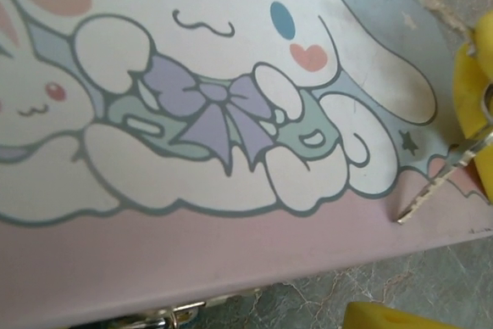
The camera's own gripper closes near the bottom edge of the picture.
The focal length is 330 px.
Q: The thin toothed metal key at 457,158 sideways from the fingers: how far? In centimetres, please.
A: 4.7 cm to the right.
